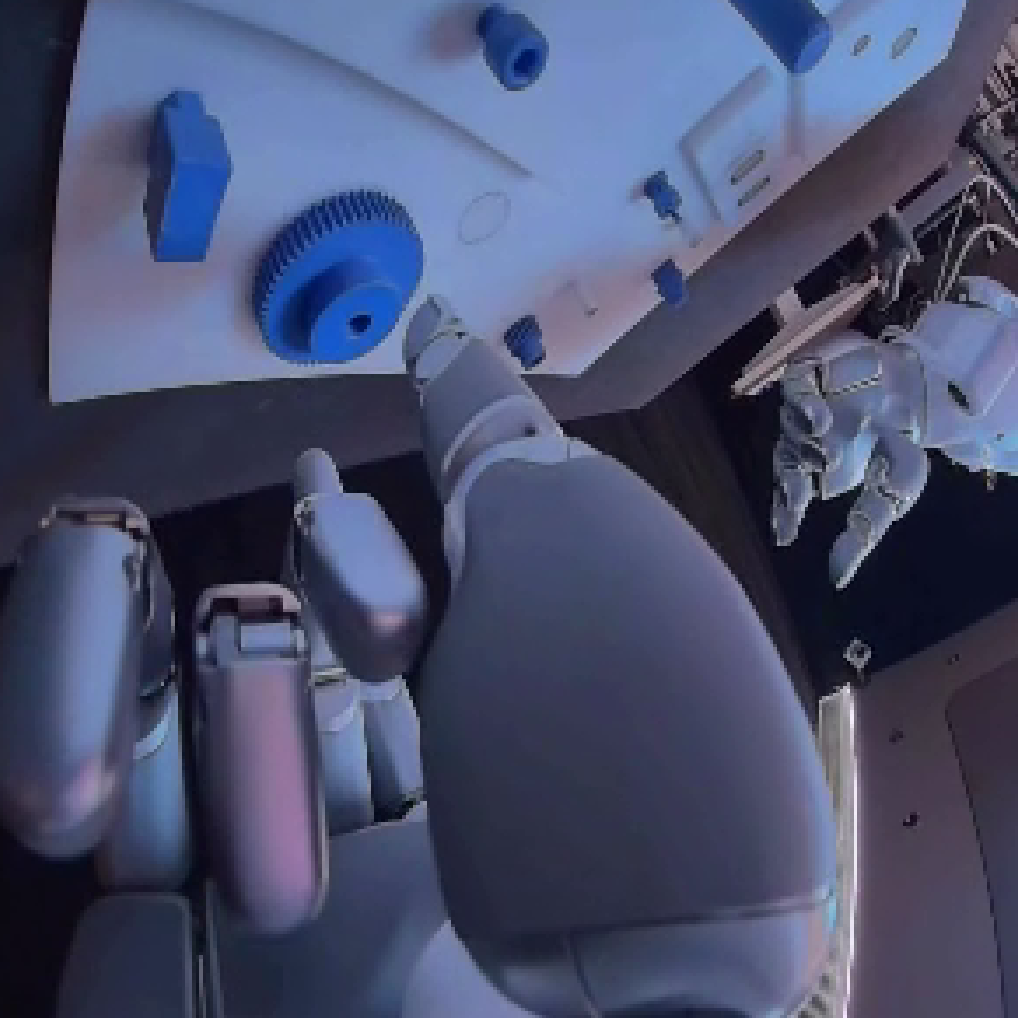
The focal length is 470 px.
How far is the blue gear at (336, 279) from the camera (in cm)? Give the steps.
True size ≈ 5.4 cm
Edges: (295, 361), (380, 192)
Size in the image = √((380 - 295)² + (361 - 192)²) = 189 px
Distance = focal length · true size / size in the image = 470 · 5.4 / 189 = 13.4 cm
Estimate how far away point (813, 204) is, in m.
0.297
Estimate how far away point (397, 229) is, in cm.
13.2
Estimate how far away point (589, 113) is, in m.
0.128
